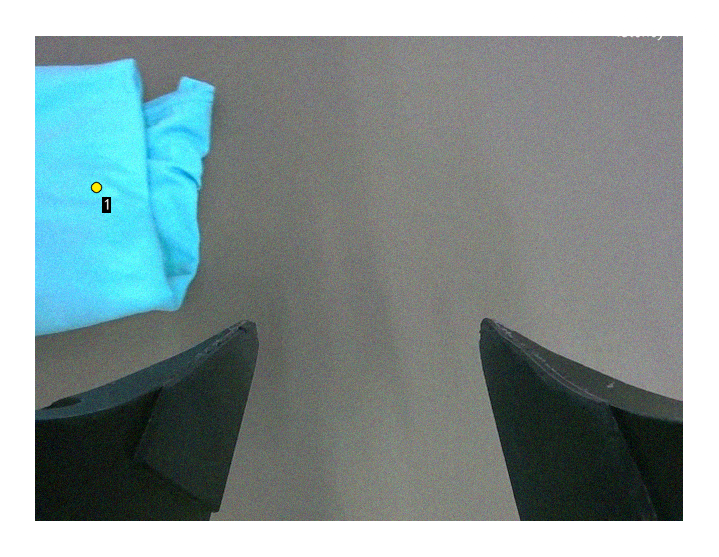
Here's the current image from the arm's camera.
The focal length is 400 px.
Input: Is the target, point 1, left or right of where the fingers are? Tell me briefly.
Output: Hmm, left.
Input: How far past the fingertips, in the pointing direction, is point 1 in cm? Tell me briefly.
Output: 13.1 centimetres ahead.
